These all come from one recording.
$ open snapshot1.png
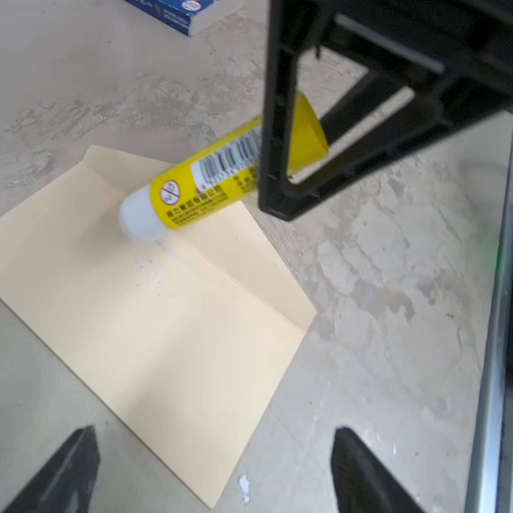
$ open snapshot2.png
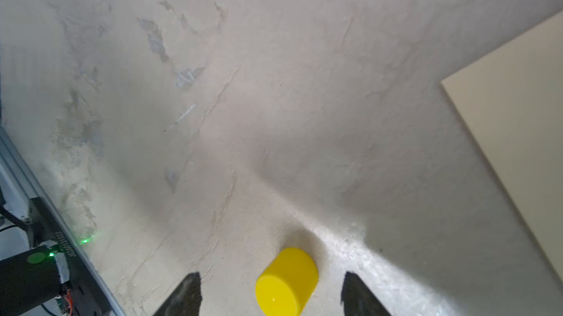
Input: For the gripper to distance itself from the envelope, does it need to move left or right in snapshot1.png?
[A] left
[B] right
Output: B
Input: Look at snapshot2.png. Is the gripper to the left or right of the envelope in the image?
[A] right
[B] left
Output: B
